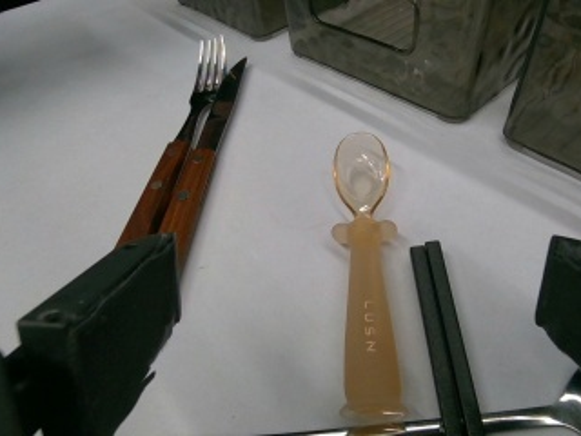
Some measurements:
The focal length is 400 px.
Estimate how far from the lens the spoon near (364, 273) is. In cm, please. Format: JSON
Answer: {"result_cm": 14.7}
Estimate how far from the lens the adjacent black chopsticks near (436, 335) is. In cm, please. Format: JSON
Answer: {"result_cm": 13.5}
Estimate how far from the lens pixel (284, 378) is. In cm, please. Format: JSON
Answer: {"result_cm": 13.9}
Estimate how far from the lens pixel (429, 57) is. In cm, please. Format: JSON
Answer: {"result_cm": 20.2}
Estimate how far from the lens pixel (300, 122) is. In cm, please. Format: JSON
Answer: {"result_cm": 23.8}
